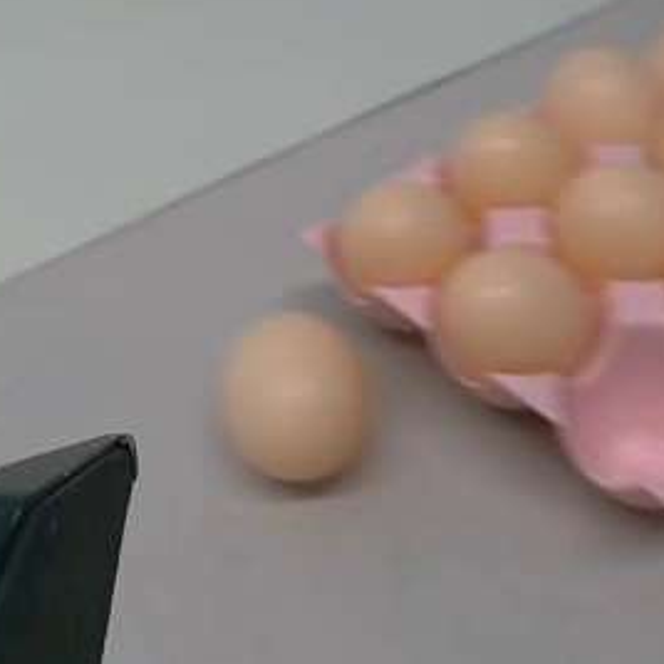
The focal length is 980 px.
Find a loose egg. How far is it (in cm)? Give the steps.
Pixel: (298, 397)
Opposite edges: (296, 310), (296, 484)
Apparent size = 484 - 310 = 174 px
Physical size: about 4.5 cm
Depth = focal length * physical size / apparent size = 980 * 4.5 / 174 = 25.3 cm
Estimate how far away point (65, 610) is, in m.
0.081
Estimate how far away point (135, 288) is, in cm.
30.2
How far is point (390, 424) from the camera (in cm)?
26.5
